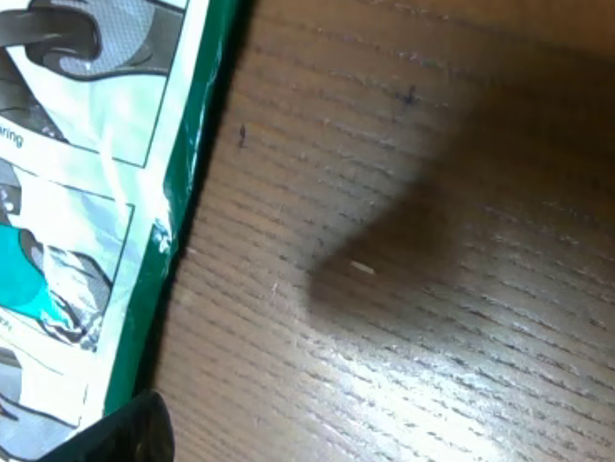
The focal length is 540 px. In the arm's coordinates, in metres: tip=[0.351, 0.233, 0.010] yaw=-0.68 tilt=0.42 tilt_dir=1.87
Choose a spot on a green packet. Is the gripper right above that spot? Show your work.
Green packet: at (49, 35)
Going straight down, the gripper lands at: (424, 379)
Error right in the image ≈ -0.075 m
Error up in the image ≈ 0.071 m
Image right, in the arm's axes = (cos(yaw), sin(yaw)) = (cos(-0.68), sin(-0.68)) = (0.778, -0.629)
Image up, in the arm's axes = (-sin(yaw), cos(yaw)) = (0.629, 0.778)
Move = error right × image right + error up × image up = -0.075 × (0.778, -0.629) + 0.071 × (0.629, 0.778) = (-0.014, 0.102) m
Target = tip + move = (0.351, 0.233) + (-0.014, 0.102) = (0.337, 0.335) m
Distance to move = √((-0.014)² + 0.102²) = 0.103 m
Lined up (within 0.02 m)? 0.103 ≥ 0.02, so no
